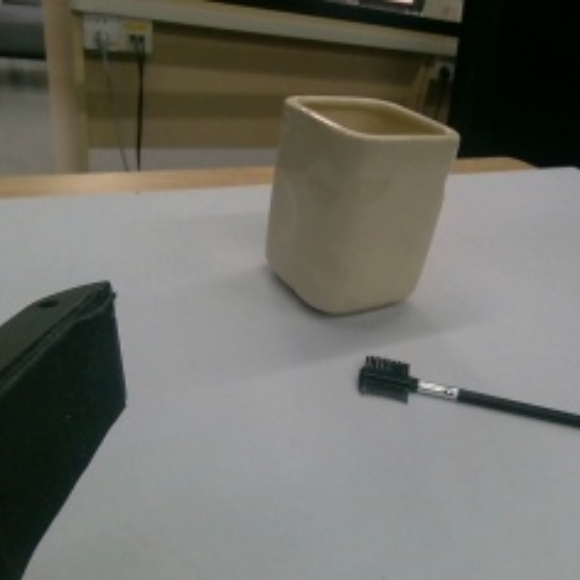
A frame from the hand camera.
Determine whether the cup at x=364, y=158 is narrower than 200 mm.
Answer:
yes
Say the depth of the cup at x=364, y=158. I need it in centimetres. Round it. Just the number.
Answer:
26
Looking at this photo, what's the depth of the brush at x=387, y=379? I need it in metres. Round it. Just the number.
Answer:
0.27
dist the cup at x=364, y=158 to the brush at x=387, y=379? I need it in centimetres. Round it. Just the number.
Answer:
11
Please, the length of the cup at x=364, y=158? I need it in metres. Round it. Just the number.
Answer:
0.14
